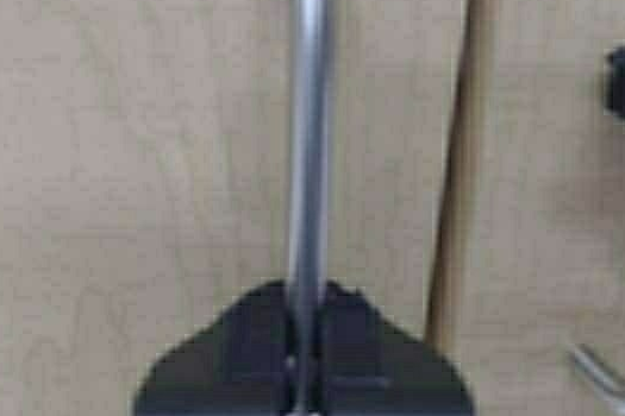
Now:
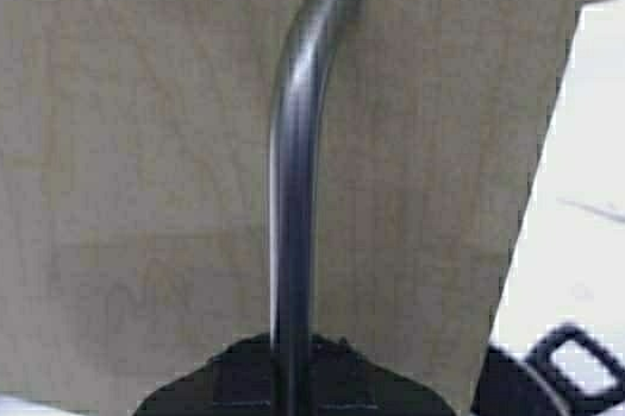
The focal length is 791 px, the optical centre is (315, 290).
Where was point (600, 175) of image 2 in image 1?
out of view
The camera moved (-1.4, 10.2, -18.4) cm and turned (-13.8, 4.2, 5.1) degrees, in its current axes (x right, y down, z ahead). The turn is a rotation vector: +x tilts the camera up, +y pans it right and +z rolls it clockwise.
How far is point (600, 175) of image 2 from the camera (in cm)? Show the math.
Match in image 1: out of view, so can't triangulate
Depth ~ 94.0 cm
